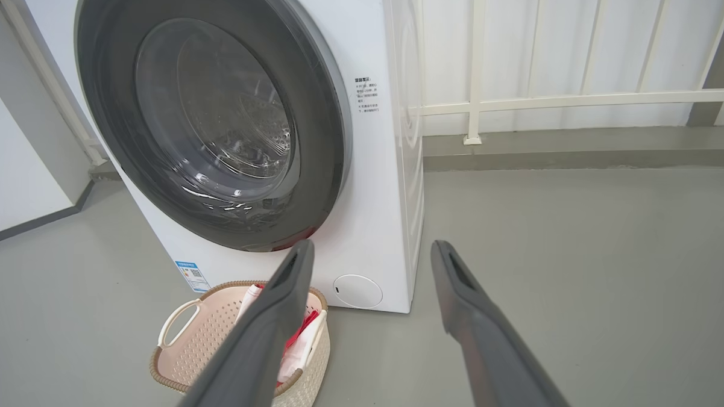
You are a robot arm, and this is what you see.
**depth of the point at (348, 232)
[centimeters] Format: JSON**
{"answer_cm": 54.9}

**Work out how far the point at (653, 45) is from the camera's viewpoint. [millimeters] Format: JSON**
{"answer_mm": 982}

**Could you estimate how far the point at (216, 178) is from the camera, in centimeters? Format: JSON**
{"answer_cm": 60.9}

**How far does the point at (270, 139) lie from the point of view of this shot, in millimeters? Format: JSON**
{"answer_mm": 529}

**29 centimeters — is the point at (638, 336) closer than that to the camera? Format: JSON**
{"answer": false}

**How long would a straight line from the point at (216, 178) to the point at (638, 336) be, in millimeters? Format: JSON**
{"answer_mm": 887}

